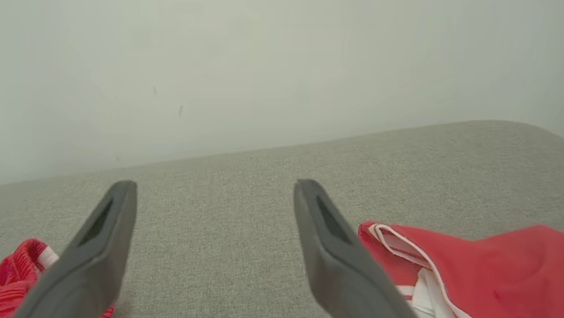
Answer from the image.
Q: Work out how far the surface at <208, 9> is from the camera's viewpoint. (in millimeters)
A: 488 millimeters.
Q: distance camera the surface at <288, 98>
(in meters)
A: 0.568 meters.
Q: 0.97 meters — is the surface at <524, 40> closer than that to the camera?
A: Yes.
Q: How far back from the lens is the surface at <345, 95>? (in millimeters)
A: 575 millimeters.
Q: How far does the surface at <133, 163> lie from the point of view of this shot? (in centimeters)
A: 59.4 centimeters.
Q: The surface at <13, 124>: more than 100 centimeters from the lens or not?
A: No.
